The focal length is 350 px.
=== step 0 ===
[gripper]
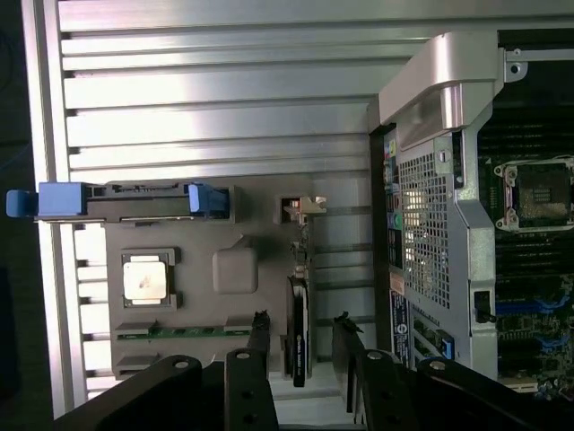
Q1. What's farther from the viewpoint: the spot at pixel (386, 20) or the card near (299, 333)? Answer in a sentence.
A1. Between the spot at pixel (386, 20) and the card near (299, 333), the one lying at greater depth is the spot at pixel (386, 20).

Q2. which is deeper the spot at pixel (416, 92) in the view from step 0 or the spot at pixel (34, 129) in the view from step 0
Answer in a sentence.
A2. Given the spot at pixel (416, 92) in the view from step 0 and the spot at pixel (34, 129) in the view from step 0, the farther one from the lens is the spot at pixel (34, 129) in the view from step 0.

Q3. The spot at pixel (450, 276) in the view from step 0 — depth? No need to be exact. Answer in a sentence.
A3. The camera sees the spot at pixel (450, 276) in the view from step 0 at a depth of 237mm.

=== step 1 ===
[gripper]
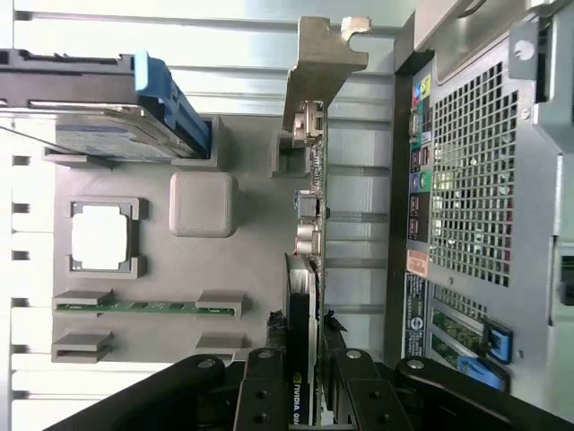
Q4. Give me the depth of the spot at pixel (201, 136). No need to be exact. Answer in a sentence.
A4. The camera sees the spot at pixel (201, 136) at a depth of 240mm.

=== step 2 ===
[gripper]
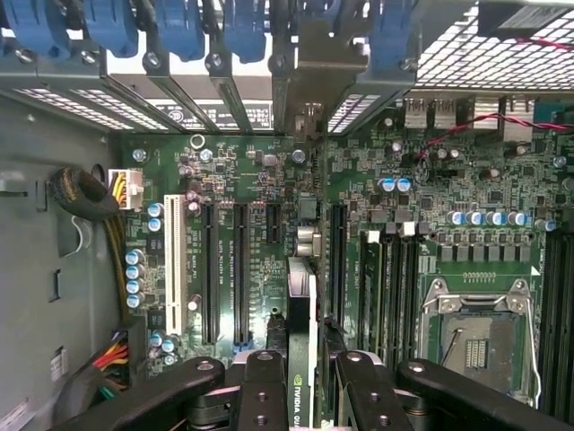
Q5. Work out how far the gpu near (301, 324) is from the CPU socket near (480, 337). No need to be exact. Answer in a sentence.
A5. Between the gpu near (301, 324) and the CPU socket near (480, 337), the distance is 167mm.

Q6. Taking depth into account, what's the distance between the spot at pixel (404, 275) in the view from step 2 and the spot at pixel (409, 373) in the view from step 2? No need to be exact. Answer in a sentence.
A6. In the real scene, the spot at pixel (404, 275) in the view from step 2 and the spot at pixel (409, 373) in the view from step 2 are separated by 139mm, point to point.

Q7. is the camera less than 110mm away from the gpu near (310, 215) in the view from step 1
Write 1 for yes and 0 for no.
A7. 0

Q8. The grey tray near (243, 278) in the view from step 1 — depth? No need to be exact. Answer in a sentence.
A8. The camera is separated from the grey tray near (243, 278) in the view from step 1 by 301mm.

